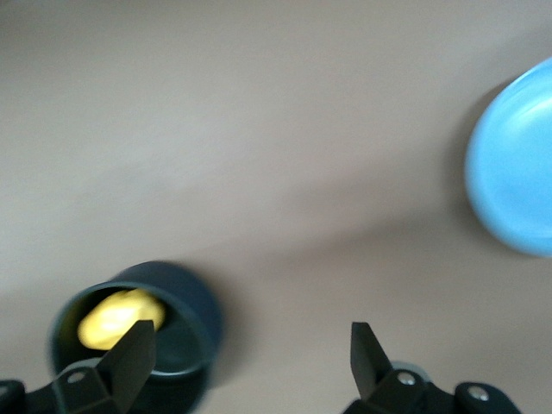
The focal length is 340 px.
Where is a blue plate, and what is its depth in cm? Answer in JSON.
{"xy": [509, 157], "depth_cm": 34.9}
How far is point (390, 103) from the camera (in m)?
0.36
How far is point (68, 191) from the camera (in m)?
0.40
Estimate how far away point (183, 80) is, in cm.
37.1
